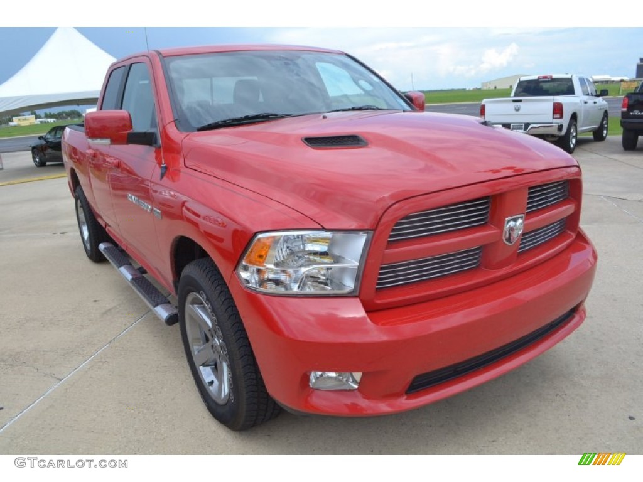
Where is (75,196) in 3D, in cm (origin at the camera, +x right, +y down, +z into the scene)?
(-259, -47, 559)

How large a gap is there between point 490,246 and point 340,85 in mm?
1831

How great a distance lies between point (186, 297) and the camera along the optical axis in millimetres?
2631

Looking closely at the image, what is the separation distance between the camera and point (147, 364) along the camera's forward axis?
321cm

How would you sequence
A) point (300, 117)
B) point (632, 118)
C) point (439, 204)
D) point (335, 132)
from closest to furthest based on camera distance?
1. point (439, 204)
2. point (335, 132)
3. point (300, 117)
4. point (632, 118)

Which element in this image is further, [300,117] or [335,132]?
[300,117]

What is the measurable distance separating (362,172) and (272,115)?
119 centimetres

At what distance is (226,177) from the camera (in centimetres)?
238

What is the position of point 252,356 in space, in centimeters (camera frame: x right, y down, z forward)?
(-28, 48, 218)

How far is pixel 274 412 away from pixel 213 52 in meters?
2.30

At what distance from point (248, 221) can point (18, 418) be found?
5.69 feet

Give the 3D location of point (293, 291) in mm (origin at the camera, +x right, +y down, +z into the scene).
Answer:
(-103, 186, 1953)

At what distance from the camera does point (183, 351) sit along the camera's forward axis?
132 inches

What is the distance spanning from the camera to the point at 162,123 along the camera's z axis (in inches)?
117

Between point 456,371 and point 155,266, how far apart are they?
77.1 inches

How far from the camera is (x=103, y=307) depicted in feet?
13.7

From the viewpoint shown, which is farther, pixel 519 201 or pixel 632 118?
pixel 632 118

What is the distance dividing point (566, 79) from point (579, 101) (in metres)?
1.09

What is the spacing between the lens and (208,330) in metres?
2.52

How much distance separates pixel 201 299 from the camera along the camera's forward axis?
2438 millimetres

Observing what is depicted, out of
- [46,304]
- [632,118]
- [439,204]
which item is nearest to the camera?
[439,204]

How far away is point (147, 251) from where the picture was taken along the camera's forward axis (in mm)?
3305

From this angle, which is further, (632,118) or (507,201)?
(632,118)
